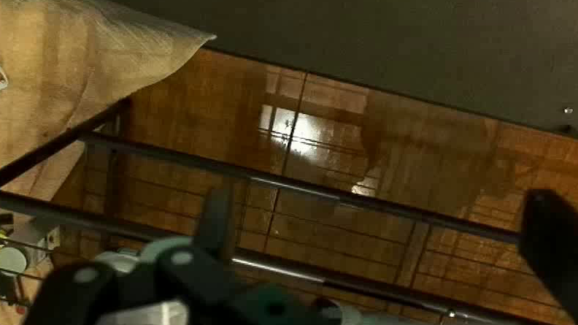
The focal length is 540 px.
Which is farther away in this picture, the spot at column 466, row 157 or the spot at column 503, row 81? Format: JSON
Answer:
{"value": "spot at column 503, row 81"}
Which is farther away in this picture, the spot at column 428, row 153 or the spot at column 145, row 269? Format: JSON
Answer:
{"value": "spot at column 428, row 153"}
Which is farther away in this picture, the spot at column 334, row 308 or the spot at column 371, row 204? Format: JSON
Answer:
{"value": "spot at column 371, row 204"}
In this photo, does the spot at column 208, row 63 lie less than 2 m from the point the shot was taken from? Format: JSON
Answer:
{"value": true}
